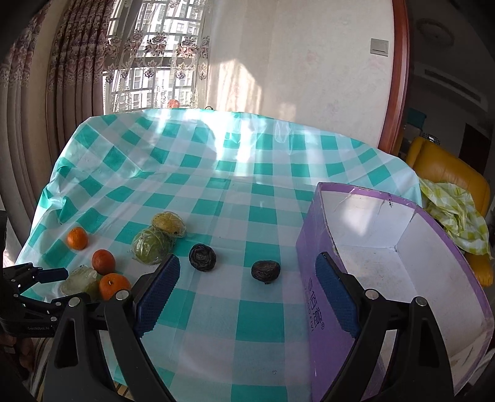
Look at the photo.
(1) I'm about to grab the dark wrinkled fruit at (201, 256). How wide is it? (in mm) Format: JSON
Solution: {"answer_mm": 39}
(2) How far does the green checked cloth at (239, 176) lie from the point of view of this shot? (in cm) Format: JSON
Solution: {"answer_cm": 53.5}
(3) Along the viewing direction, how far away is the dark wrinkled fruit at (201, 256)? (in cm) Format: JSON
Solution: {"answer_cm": 25.0}
